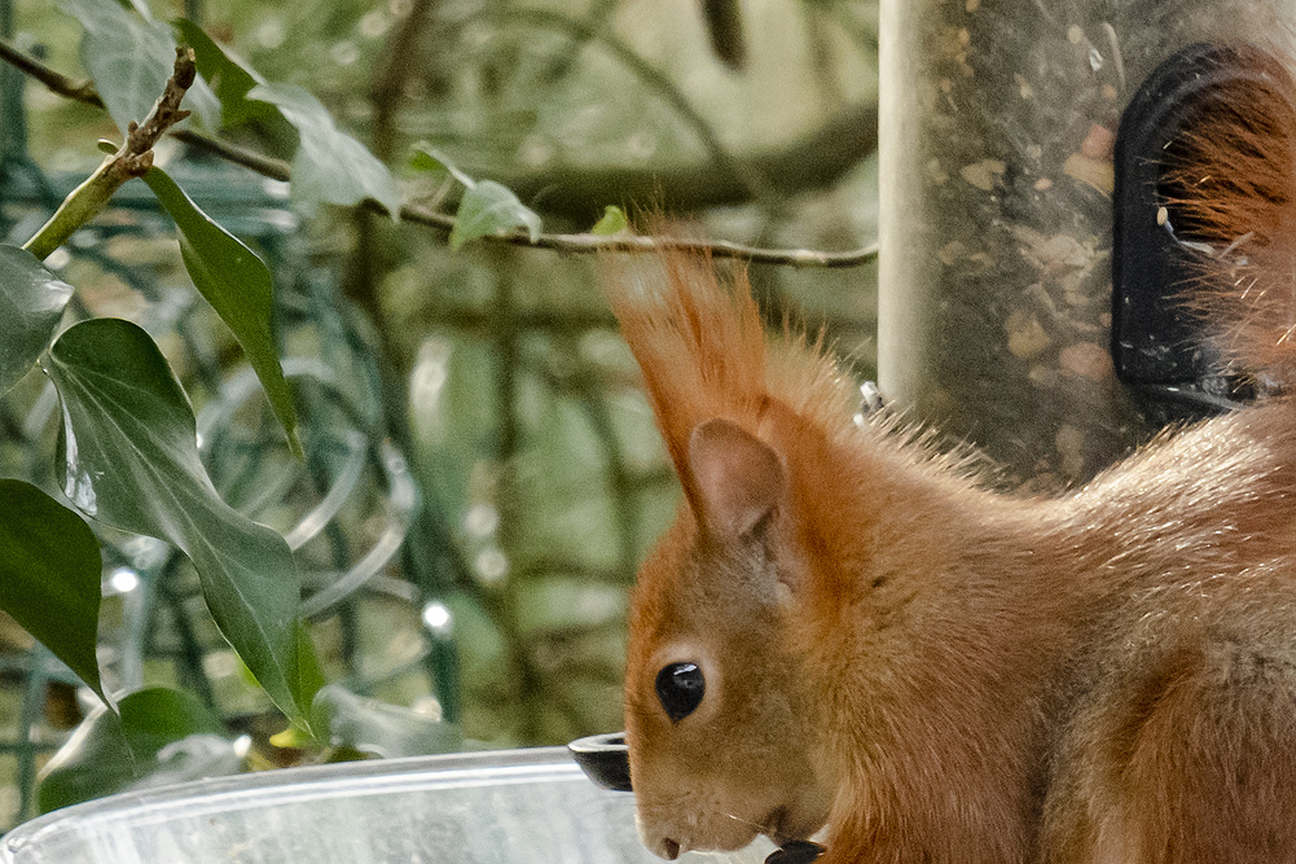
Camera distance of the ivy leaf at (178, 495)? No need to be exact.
47 cm
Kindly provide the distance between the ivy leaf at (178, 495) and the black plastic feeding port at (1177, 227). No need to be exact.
18 cm
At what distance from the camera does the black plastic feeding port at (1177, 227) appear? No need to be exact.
58 cm
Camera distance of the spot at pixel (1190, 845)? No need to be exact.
44 cm
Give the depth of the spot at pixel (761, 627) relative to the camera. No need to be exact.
50 cm
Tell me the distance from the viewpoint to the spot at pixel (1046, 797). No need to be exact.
47 cm
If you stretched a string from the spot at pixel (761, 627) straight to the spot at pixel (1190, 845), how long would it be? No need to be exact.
9 cm
